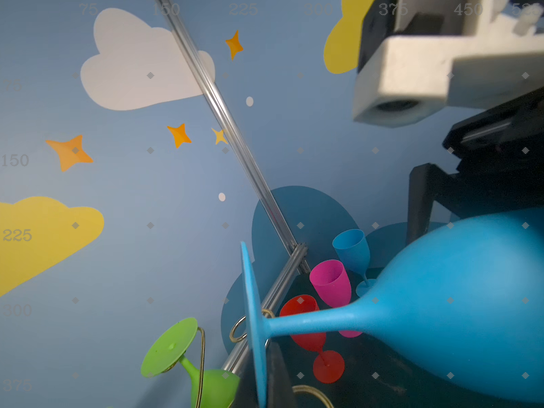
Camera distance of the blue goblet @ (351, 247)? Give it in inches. 22.3 inches
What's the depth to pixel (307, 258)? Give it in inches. 35.0 inches
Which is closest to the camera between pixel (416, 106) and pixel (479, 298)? Pixel (479, 298)
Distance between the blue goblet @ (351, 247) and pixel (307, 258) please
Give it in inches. 13.5 inches
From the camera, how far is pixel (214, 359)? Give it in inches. 21.6 inches
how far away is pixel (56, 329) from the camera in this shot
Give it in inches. 13.4 inches
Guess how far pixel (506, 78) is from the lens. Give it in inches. 4.0 inches
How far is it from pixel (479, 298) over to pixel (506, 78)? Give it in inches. 3.3 inches
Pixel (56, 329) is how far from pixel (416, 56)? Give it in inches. 21.1 inches
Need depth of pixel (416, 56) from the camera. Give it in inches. 3.6 inches
